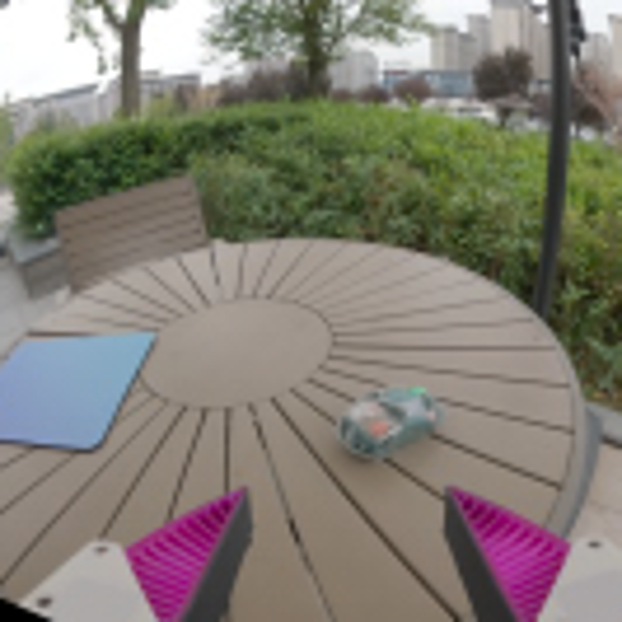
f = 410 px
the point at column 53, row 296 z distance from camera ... 2.7 metres
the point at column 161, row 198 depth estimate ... 1.2 metres
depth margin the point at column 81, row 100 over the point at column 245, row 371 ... 3.9 metres
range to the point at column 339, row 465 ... 0.3 metres
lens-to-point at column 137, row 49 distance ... 4.2 metres
